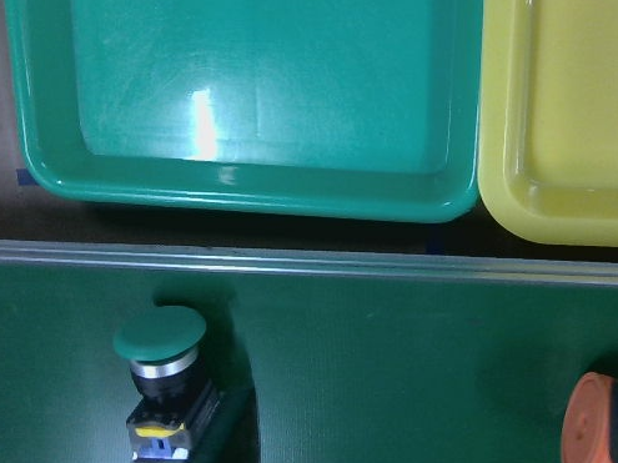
A stop to keep the green button at 161,332 from being dragged toward the gripper should go on which side of the green button at 161,332, right or left, in the camera's view?
a: right b: left
a
Turning the camera which way, right or left, would succeed in moving the green button at 161,332 toward the centre of the frame?
a: right b: left
b
